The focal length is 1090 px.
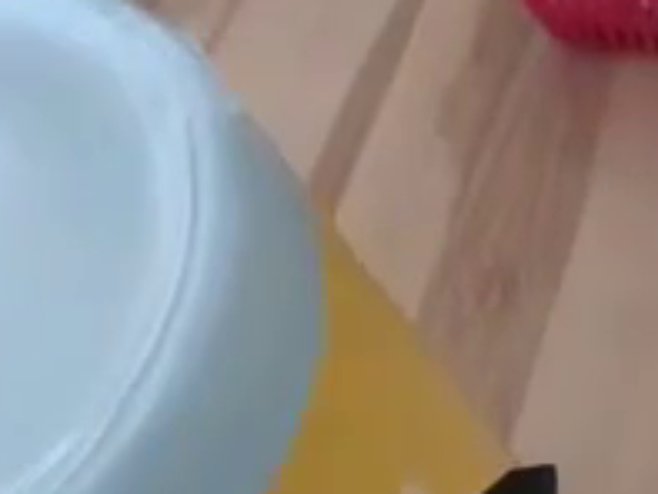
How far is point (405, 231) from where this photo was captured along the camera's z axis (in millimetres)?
392

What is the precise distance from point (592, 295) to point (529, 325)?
23 millimetres

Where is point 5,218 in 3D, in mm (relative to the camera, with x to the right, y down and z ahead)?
(-42, -3, 158)

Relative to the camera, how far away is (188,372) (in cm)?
14.0

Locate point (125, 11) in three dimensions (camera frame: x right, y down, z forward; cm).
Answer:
(-2.8, -3.4, 17.2)

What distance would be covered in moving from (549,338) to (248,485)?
0.707ft

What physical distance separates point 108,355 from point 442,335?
0.237 m

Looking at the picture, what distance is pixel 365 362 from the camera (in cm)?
18.2

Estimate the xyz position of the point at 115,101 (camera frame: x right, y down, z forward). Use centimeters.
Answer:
(-2.8, -2.0, 16.0)

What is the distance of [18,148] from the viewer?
163 mm

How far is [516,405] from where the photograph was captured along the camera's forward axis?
0.344 meters

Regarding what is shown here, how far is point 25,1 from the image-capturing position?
177 mm

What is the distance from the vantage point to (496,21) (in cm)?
42.3

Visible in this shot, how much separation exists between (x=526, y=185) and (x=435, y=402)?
6.94 inches

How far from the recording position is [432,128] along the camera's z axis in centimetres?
40.9

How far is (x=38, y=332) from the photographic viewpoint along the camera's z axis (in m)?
0.146

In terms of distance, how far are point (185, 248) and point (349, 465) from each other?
0.049m
